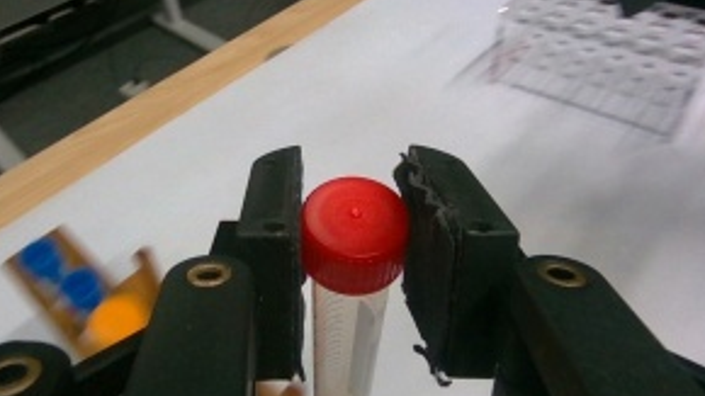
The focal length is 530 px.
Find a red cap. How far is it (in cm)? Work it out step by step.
Pixel: (356, 212)
Edges: (354, 178), (354, 295)
Size in pixels = 295 - 178 = 117 px
Actual size ≈ 2.1 cm
Depth = focal length · actual size / size in pixels = 530 · 2.1 / 117 = 9.5 cm
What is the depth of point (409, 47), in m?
0.554
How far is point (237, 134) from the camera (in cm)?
48.0
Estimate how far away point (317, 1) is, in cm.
69.5
